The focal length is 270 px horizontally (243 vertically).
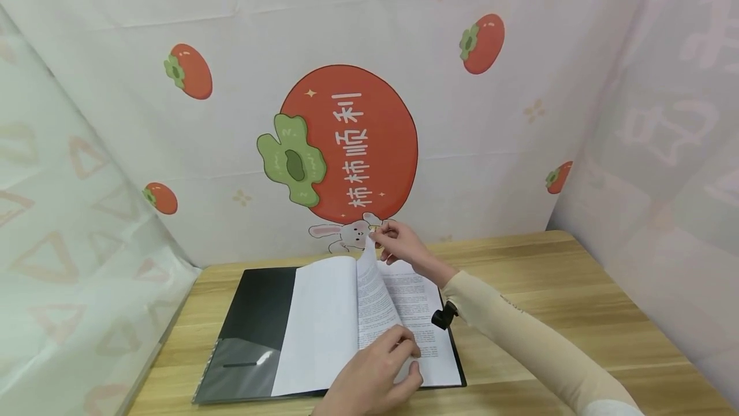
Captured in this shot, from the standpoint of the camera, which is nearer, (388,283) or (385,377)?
(385,377)

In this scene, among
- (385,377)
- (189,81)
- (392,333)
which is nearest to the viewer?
(385,377)

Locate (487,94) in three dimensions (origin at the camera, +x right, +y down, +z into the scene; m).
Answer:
(0.222, -0.240, 0.511)

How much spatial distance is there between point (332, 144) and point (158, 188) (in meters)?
0.411

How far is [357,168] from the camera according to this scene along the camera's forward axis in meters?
0.598

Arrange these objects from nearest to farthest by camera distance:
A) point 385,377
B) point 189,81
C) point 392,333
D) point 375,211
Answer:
point 385,377
point 392,333
point 189,81
point 375,211

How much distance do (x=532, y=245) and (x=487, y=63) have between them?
19.46 inches

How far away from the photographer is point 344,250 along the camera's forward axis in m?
0.742

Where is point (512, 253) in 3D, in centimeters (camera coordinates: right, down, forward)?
(36.2, 12.7, 68.2)

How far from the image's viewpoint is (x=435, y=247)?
29.21 inches

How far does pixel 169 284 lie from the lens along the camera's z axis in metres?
0.627

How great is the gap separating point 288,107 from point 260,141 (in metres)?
0.107

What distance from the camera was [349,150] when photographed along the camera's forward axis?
572 mm

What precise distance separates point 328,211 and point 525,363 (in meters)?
0.490

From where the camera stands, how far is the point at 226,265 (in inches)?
29.27

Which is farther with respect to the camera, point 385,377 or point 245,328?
point 245,328

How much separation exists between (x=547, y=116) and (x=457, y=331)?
0.513 meters

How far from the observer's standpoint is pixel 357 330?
1.824ft

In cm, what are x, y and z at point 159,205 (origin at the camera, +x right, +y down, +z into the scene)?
(-49.6, -0.9, 63.0)

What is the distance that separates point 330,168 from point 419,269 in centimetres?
30.4

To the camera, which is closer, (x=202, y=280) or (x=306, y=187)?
(x=306, y=187)

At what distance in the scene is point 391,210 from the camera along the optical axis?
0.673m

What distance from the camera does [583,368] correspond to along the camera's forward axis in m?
0.322
